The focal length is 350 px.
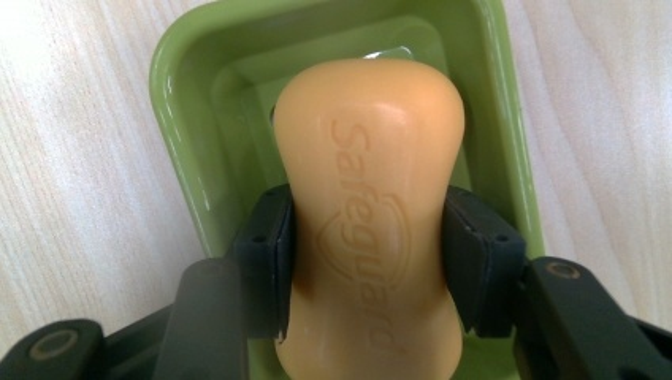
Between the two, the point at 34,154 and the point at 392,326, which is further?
the point at 34,154

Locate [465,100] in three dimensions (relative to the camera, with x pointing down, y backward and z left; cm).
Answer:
(-2.6, -10.2, -3.8)

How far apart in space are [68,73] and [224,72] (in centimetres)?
6.0

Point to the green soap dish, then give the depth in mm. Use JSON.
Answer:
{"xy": [178, 143], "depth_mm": 87}

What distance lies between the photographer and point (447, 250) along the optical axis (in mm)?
82

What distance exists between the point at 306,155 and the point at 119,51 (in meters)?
0.09

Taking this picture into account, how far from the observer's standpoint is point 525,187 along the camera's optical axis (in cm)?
9.3

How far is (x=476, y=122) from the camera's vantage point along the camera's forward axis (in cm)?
10.0

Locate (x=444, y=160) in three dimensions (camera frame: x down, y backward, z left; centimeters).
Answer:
(-0.6, -7.5, -2.4)

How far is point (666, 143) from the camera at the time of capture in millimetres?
132

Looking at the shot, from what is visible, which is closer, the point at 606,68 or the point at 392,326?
the point at 392,326

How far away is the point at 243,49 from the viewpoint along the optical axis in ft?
0.32

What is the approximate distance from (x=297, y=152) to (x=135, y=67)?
0.08 meters

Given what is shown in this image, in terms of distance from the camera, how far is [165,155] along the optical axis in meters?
0.12

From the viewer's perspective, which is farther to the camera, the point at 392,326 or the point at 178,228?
the point at 178,228

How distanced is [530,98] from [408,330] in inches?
3.96

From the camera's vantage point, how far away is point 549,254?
13.8 cm

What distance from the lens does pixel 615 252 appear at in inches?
5.48
